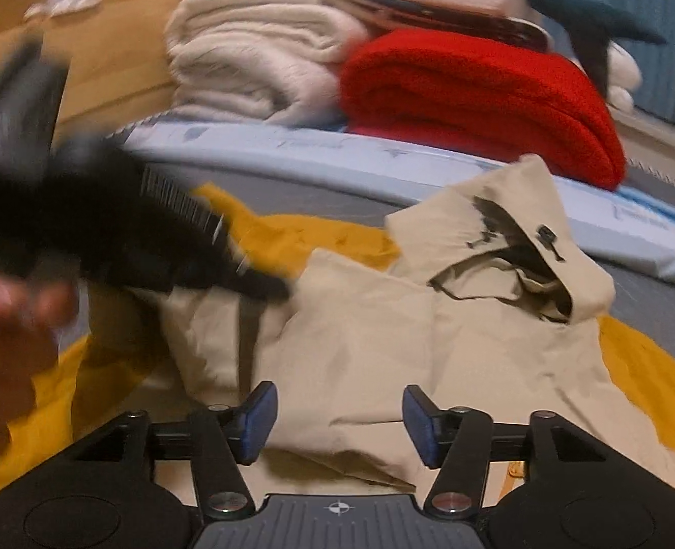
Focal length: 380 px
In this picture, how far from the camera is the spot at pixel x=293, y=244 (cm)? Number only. 42.0
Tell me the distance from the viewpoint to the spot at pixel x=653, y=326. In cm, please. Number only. 35.0
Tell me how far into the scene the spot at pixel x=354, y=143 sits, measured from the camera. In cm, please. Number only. 69.7
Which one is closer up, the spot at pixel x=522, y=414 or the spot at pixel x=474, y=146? spot at pixel x=522, y=414
